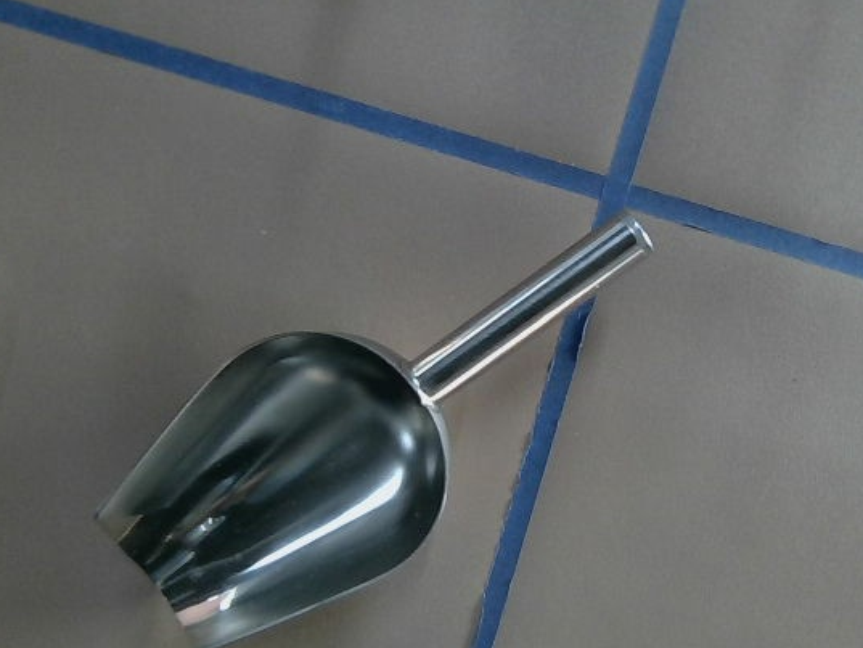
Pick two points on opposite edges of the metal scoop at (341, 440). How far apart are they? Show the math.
Actual size ≈ 22.8 cm
Opposite edges: (160, 586), (622, 217)
Size in pixels = √((622 − 160)² + (586 − 217)²) = 591 px
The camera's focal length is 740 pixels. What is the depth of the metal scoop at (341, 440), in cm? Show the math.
Depth = focal length × actual size / size in pixels = 740 × 22.8 / 591 = 28.5 cm
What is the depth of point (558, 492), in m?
0.312
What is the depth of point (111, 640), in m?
0.310
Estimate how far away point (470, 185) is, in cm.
30.3
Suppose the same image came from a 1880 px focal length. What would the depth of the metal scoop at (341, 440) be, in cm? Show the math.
Depth = focal length × actual size / size in pixels = 1880 × 22.8 / 591 = 72.5 cm
